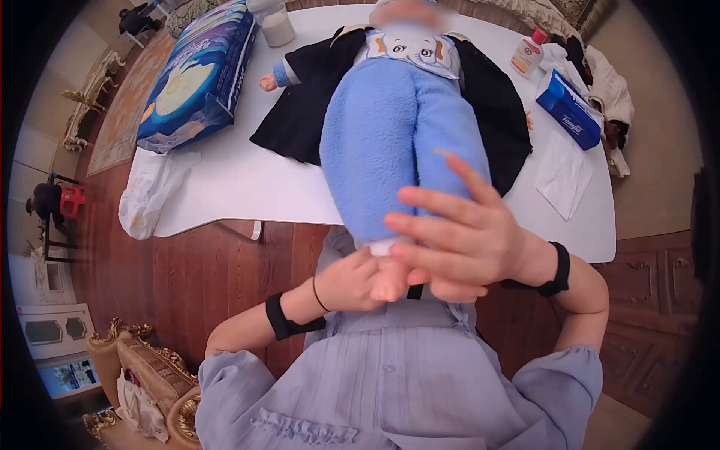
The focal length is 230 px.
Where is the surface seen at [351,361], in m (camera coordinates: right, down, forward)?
(-0.010, 0.153, 0.228)

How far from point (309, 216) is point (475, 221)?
0.769 feet

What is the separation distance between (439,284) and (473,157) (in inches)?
4.70

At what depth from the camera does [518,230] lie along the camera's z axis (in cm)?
17.4

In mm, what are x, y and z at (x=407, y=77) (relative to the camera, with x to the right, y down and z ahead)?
(51, -162, 207)

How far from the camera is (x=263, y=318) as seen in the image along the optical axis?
285mm

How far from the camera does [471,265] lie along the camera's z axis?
0.511ft

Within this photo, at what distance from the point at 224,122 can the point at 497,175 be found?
441mm

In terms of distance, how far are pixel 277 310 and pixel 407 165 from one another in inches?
9.82

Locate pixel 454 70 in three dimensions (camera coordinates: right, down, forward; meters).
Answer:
(0.132, -0.221, 0.248)

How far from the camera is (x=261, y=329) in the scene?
276mm

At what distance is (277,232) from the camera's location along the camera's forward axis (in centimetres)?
108.3

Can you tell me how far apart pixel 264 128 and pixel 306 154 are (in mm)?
97

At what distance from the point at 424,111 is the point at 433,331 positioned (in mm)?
256

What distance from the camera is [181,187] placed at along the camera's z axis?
0.34 m

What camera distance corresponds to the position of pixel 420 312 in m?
0.33

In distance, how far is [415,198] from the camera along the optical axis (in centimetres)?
16.4

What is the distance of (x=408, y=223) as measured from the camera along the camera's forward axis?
0.550 feet
